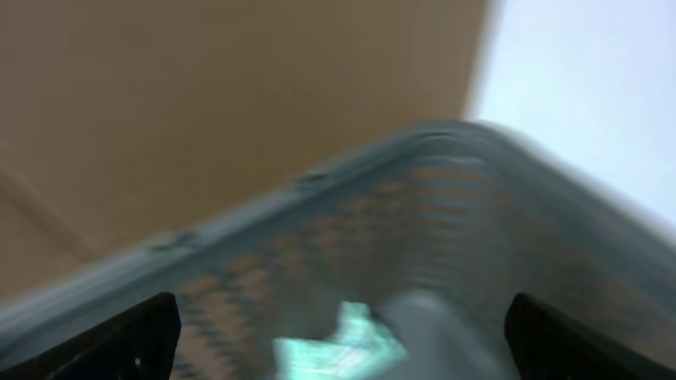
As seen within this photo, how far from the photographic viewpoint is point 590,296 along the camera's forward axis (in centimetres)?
25.3

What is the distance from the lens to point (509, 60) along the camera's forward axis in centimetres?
49.4

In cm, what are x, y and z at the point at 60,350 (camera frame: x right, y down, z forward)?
(-5.1, 2.9, 6.2)

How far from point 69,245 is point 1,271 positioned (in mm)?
56

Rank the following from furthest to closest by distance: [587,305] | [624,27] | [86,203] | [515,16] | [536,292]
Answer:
[515,16] → [624,27] → [86,203] → [536,292] → [587,305]

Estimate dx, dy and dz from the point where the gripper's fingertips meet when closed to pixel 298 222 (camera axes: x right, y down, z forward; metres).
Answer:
(-0.032, -0.009, 0.176)

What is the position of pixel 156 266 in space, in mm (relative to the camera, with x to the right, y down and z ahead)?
(-128, 53, 237)

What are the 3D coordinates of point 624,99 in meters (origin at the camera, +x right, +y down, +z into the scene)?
(0.336, -0.108, 0.402)

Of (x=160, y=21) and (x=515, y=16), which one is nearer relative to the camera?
(x=160, y=21)

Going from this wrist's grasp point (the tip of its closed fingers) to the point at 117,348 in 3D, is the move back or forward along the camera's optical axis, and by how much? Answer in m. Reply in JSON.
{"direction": "back", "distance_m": 0.024}

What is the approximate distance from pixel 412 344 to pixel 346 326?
82 mm

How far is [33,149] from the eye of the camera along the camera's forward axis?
0.911ft

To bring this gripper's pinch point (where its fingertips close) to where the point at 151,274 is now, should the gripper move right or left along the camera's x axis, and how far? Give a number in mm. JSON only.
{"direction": "left", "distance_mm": 131}

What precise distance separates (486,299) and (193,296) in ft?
0.978

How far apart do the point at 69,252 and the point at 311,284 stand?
0.249m

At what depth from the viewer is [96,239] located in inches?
13.79

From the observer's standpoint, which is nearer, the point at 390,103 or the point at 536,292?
the point at 536,292

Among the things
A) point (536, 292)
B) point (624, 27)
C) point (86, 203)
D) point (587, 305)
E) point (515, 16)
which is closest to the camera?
point (587, 305)

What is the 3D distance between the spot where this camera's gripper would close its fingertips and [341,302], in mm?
293

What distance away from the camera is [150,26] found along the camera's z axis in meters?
0.273

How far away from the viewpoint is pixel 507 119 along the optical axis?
21.63 inches

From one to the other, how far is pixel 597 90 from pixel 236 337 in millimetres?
501

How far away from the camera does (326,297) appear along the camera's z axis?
355mm

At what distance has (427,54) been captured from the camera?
1.461 feet

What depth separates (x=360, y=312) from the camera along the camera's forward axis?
402 millimetres

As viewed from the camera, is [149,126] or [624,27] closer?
[149,126]
